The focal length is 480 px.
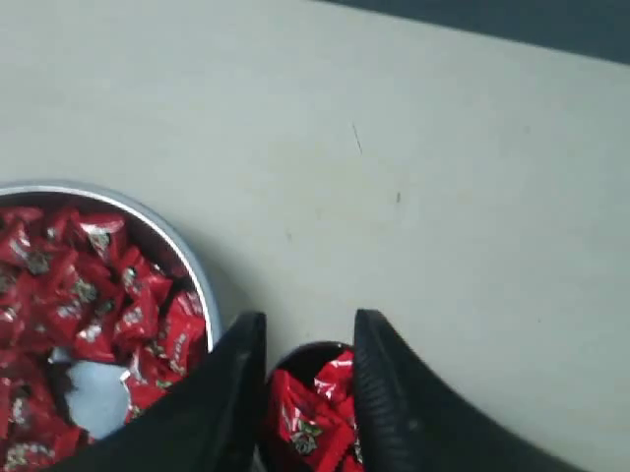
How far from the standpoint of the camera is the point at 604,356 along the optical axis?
29.2cm

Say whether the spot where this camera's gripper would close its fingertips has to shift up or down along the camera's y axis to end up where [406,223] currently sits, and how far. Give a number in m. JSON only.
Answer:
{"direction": "up", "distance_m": 0.026}

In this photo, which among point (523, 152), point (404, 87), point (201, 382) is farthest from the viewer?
point (404, 87)

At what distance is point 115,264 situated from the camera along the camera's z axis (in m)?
0.297

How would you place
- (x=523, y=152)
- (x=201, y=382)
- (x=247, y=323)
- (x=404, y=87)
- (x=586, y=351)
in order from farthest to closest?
(x=404, y=87) → (x=523, y=152) → (x=586, y=351) → (x=247, y=323) → (x=201, y=382)

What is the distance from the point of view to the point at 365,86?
386 mm

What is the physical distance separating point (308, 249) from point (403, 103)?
144 millimetres

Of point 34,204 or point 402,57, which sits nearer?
point 34,204

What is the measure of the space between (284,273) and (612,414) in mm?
206

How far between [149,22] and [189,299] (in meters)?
0.260

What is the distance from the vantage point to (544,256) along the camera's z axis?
1.053 ft

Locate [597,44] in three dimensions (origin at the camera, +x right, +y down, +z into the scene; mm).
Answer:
(230, -138, 397)

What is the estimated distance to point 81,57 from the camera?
39.6 centimetres

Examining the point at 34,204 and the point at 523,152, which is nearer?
the point at 34,204

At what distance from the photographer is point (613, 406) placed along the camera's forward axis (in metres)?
0.279

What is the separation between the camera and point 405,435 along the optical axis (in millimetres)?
68

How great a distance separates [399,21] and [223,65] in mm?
155

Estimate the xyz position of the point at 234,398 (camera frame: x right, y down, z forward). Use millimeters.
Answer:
(-13, 29, 78)

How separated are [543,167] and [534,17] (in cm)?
13.5

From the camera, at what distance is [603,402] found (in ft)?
0.918

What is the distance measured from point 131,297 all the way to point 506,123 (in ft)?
0.961

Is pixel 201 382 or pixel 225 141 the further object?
pixel 225 141

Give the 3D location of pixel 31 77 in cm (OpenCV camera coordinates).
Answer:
(-22.2, -10.9, 38.6)

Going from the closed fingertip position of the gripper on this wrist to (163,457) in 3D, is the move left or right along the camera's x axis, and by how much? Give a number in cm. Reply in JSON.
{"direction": "left", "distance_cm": 1.8}

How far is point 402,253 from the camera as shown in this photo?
1.053 feet

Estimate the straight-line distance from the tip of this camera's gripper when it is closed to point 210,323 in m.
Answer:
0.151

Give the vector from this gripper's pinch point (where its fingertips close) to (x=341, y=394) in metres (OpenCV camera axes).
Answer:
(0.012, 0.044, 0.086)
